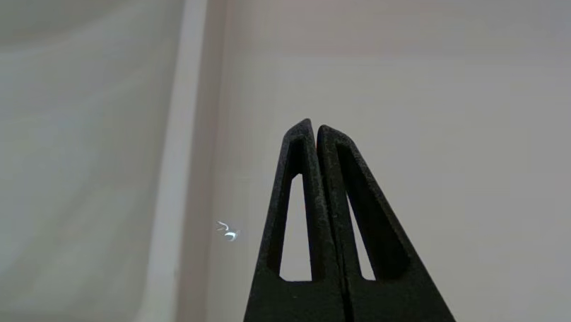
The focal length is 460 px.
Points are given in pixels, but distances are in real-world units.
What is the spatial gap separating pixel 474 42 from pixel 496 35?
0.021 m

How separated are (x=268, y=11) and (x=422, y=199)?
0.197 metres

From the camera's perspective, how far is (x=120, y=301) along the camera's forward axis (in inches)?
10.90

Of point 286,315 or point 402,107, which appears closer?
point 286,315

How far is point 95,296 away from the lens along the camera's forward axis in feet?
0.928

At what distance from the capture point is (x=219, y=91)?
0.330 m

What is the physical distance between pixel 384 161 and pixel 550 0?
0.223 metres

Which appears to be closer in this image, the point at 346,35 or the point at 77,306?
the point at 77,306

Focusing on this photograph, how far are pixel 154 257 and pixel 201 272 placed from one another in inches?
1.77

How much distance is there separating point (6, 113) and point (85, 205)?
132mm

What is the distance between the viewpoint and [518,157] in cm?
30.4

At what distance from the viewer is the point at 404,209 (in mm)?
286

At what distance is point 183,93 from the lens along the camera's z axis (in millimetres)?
265

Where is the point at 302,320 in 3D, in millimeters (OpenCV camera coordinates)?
(3, 26, 74)

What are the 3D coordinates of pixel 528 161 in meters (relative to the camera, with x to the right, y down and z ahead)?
(0.163, 0.001, 0.302)

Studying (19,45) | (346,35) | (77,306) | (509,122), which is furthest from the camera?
(19,45)

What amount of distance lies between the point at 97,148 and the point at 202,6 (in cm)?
13.3

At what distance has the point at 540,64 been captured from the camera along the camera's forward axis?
345 mm

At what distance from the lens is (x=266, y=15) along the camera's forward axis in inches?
14.57

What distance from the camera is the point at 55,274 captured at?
0.298m

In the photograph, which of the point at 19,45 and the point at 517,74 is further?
the point at 19,45

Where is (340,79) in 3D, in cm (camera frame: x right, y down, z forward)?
(4.1, -6.0, 33.7)

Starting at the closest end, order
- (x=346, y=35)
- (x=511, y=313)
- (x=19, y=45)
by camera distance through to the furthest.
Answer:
(x=511, y=313) → (x=346, y=35) → (x=19, y=45)
